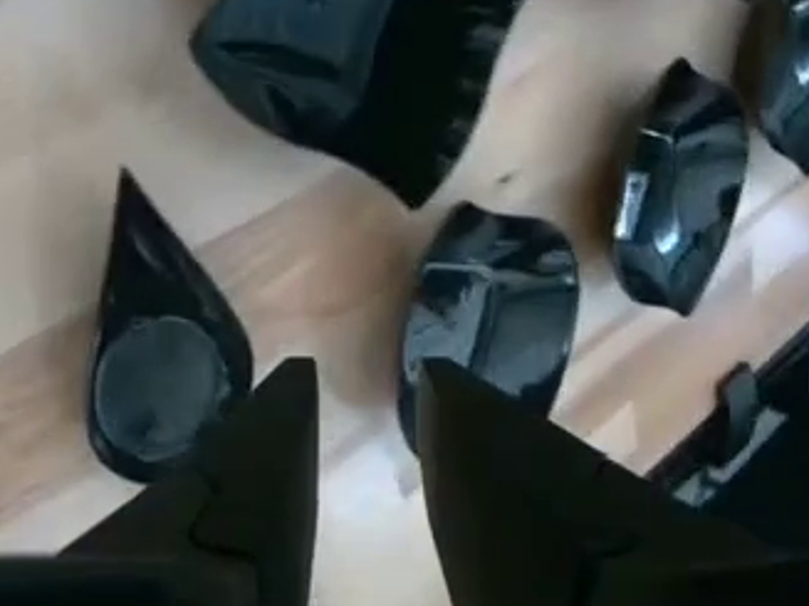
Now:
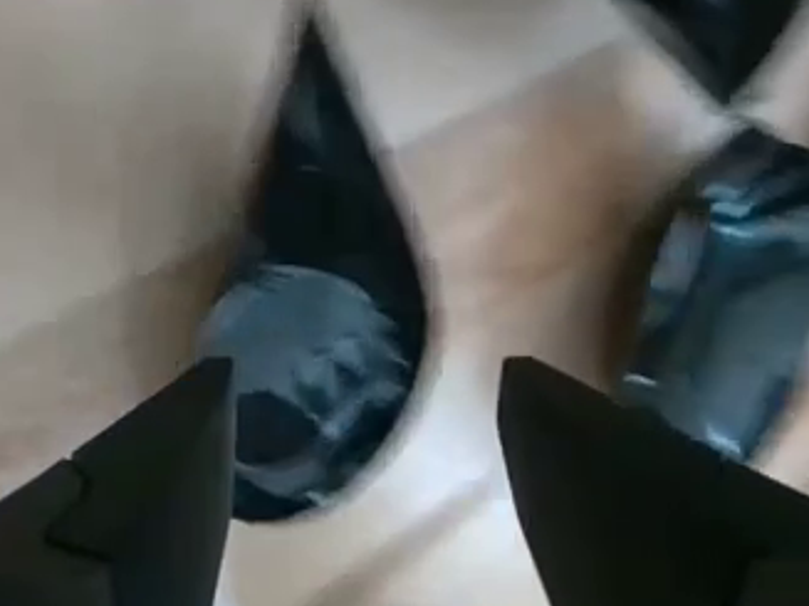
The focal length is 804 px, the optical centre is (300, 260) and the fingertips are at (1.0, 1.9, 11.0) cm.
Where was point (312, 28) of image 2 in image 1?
[130, 189]
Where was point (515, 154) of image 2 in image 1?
[307, 231]
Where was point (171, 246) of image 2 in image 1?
[65, 310]
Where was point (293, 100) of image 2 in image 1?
[130, 223]
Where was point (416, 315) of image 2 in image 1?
[233, 342]
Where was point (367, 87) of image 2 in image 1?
[183, 210]
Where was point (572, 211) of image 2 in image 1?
[357, 265]
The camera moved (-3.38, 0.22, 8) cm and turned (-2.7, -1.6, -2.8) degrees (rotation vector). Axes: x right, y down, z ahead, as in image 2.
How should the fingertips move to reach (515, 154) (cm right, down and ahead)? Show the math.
In image 1: (307, 231)
Lens distortion: small
Corrected for the turn = (307, 231) rotated by (2.7, 1.6, 2.8) degrees = (332, 194)
Disparity in x = 332 − 515 = -183 px
Pixels from centre = 332 − 300 = 32 px
Depth = (focal length × move right − pixels from centre × move ahead) / disparity = (804 × (-3.38) − 32 × 8) / (-183) = (-2717.52 − 256) / (-183) = -2973.52 / (-183) = 16.2 cm
Right of the camera = (x − centre x) × depth / focal length = (515 − 300) × 16.2 / 804 = 4.3 cm
Down from the camera = (y − centre y) × depth / focal length = (154 − 260) × 16.2 / 804 = -2.1 cm
Offset = (right, down, depth) − fingertips = (4.3, -2.1, 16.2) − (1.0, 1.9, 11.0) = (3.3, -4.0, 5.2) cm
Would closing now pinch that exact spot? no
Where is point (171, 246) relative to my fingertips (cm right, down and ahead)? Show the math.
In image 1: (65, 310)
Lens distortion: small
Corrected for the turn = (65, 310) rotated by (2.7, 1.6, 2.8) degrees = (88, 261)
Disparity in x = 88 − 171 = -83 px
Pixels from centre = 88 − 300 = -212 px
Depth = (focal length × move right − pixels from centre × move ahead) / disparity = (804 × (-3.38) − (-212) × 8) / (-83) = (-2717.52 − (-1696)) / (-83) = -1021.52 / (-83) = 12.3 cm
Right of the camera = (x − centre x) × depth / focal length = (171 − 300) × 12.3 / 804 = -2.0 cm
Down from the camera = (y − centre y) × depth / focal length = (246 − 260) × 12.3 / 804 = -0.2 cm
Offset = (right, down, depth) − fingertips = (-2.0, -0.2, 12.3) − (1.0, 1.9, 11.0) = (-3.0, -2.1, 1.3) cm
Would closing now pinch that exact spot? no
